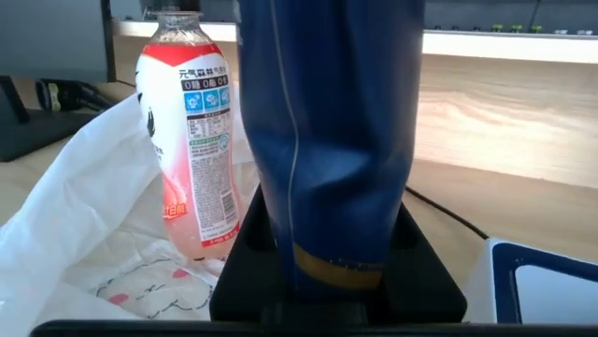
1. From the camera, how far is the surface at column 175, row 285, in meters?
0.235 meters
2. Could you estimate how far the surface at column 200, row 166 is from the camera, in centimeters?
21.7 centimeters
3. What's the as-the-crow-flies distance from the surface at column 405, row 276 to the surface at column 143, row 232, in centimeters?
26.7 centimeters
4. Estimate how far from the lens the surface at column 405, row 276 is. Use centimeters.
7.1 centimeters
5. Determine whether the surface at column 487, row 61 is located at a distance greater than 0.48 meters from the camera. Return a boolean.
false
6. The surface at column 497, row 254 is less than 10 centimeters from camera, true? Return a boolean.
false
